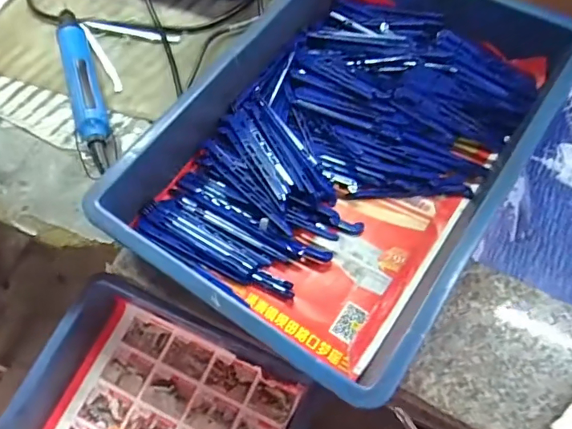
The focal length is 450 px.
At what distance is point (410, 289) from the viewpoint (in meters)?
0.413

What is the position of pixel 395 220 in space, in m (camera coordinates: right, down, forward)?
(0.106, 0.007, 0.452)

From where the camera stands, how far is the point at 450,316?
385mm

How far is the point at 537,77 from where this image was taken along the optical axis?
0.507m

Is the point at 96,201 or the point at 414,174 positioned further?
the point at 414,174

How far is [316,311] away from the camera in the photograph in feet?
1.330

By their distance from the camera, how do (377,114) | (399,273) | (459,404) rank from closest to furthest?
(459,404), (399,273), (377,114)

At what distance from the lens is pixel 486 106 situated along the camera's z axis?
1.601 ft

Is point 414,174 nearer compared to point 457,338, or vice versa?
point 457,338

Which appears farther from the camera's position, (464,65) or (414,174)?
(464,65)

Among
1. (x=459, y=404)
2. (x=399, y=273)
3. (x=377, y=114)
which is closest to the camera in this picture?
(x=459, y=404)

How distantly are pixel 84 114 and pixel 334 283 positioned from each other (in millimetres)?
312

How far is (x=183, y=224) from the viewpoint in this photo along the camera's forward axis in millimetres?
431

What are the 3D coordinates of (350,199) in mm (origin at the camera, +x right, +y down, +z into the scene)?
(64, -14, 465)

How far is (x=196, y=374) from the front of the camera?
53.9cm

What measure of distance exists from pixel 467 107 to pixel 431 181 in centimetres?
9.5

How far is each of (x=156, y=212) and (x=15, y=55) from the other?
32.0cm

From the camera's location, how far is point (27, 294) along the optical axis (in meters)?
1.077

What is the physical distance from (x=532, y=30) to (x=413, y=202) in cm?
22.0

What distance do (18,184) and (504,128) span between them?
51.8cm

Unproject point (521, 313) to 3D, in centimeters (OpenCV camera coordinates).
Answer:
(19.6, 8.5, 38.7)

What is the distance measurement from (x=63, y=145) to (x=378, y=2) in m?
0.402

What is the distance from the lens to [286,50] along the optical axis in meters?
0.526
